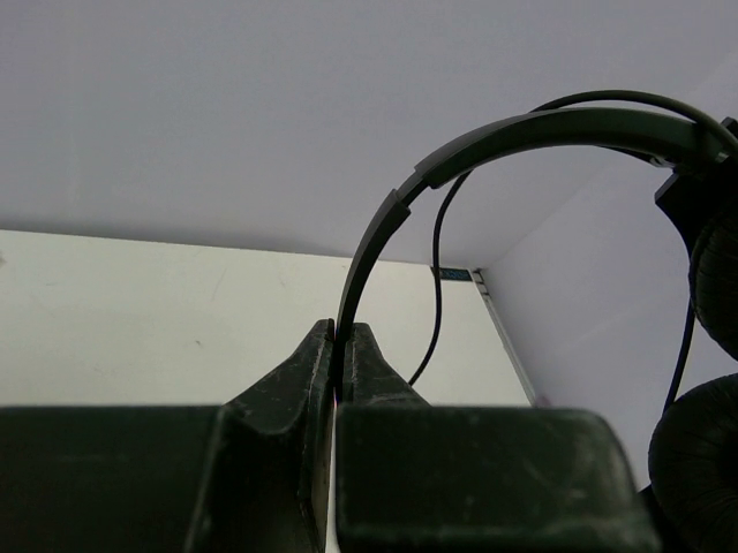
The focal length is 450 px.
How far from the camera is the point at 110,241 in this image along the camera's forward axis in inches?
25.33

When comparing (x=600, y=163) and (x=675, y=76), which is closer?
(x=675, y=76)

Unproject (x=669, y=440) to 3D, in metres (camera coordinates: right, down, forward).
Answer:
(0.105, 0.054, 0.152)

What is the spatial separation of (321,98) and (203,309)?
334 mm

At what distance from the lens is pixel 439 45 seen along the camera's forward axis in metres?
0.532

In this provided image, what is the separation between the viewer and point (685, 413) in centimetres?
15.2

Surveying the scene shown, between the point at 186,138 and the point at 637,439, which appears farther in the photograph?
the point at 637,439

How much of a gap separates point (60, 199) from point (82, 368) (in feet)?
0.723

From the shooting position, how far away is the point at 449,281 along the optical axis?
0.947 meters

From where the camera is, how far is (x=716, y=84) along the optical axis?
2.170 feet

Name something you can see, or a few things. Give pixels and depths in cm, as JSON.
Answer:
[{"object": "thin headband", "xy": [381, 225], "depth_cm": 11.8}]

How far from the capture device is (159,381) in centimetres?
56.6

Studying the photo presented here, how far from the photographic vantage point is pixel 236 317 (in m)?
0.669

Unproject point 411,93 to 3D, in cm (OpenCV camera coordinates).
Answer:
(6.6, -24.1, 58.2)

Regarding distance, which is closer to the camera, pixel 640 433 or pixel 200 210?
pixel 200 210

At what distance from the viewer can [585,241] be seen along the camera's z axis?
0.847 meters

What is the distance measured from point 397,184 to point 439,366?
324mm

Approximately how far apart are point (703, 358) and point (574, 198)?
353 millimetres
